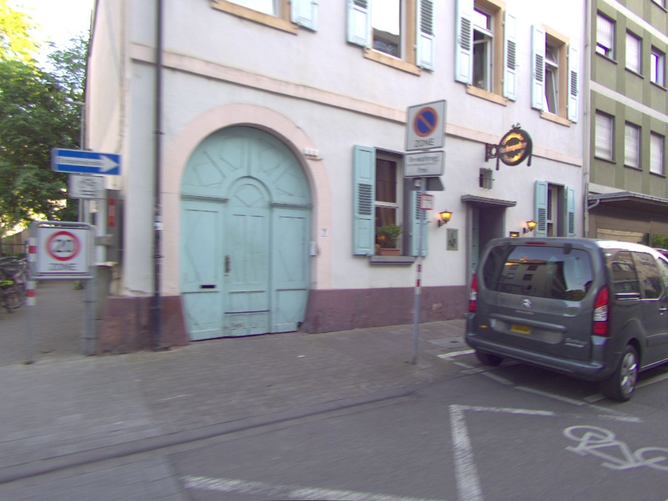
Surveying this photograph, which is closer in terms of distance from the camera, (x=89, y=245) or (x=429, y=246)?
(x=89, y=245)

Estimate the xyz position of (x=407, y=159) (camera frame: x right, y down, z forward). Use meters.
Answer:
(1.00, -1.20, 5.71)

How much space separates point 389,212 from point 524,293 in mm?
4115

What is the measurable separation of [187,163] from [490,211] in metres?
7.30

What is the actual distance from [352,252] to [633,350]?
14.1 ft

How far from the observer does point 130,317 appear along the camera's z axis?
551cm

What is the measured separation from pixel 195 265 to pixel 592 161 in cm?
1224

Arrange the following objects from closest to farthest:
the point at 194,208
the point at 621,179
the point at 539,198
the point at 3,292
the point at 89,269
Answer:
1. the point at 89,269
2. the point at 194,208
3. the point at 3,292
4. the point at 539,198
5. the point at 621,179

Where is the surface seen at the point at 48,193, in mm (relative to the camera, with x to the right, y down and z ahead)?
(-10941, -2097, 15181)

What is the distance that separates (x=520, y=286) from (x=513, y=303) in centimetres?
22

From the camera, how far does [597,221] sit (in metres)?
12.9

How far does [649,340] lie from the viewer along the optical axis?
17.6 feet

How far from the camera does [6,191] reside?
50.4 ft

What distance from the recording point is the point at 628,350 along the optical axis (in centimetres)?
495

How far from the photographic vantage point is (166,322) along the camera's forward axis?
226 inches

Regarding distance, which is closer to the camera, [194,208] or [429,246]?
[194,208]

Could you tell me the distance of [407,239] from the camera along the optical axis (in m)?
8.47

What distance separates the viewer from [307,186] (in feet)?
24.2

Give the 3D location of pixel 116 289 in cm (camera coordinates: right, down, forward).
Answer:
(-327, 56, 599)

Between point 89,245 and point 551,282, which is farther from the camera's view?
point 89,245

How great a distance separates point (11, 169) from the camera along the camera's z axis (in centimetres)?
1564

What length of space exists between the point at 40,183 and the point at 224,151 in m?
12.8

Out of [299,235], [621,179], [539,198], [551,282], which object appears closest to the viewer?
[551,282]
